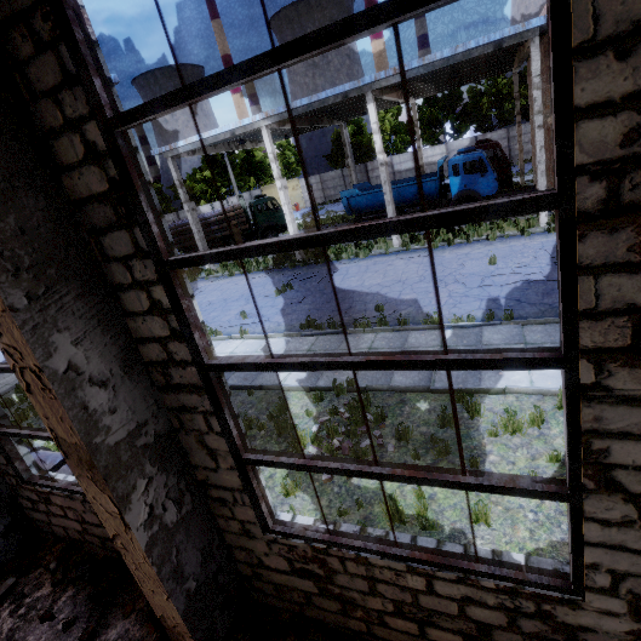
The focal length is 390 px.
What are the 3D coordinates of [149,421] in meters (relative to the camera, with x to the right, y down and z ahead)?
(-1.63, 0.95, 3.75)

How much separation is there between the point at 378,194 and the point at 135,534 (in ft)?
71.2

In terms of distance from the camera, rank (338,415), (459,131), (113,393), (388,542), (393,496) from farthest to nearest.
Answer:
1. (459,131)
2. (338,415)
3. (393,496)
4. (388,542)
5. (113,393)

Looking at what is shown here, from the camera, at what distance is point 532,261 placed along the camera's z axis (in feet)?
46.5

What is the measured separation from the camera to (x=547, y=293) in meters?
11.6

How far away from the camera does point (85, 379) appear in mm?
3203

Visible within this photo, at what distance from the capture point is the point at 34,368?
2.95m

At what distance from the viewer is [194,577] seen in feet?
13.7

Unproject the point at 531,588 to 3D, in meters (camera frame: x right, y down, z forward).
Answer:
(1.69, 2.13, 3.22)

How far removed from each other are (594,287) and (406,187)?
21.3m

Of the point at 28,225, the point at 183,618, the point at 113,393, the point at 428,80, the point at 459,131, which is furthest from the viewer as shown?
the point at 459,131

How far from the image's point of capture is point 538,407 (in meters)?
6.99

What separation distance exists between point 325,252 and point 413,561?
21.2m

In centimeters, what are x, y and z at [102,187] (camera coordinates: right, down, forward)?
(-169, -104, 296)

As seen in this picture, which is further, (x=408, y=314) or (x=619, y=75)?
(x=408, y=314)

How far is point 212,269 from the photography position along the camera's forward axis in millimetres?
26357

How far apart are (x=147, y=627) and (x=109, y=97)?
5.90m

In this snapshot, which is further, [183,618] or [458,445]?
[458,445]

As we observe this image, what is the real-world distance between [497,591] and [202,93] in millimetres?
4396

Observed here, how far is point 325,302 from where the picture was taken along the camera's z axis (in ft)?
51.5

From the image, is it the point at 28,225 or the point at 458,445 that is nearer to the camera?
the point at 28,225

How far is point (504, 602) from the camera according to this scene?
337 cm

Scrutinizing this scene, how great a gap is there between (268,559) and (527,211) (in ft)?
14.4
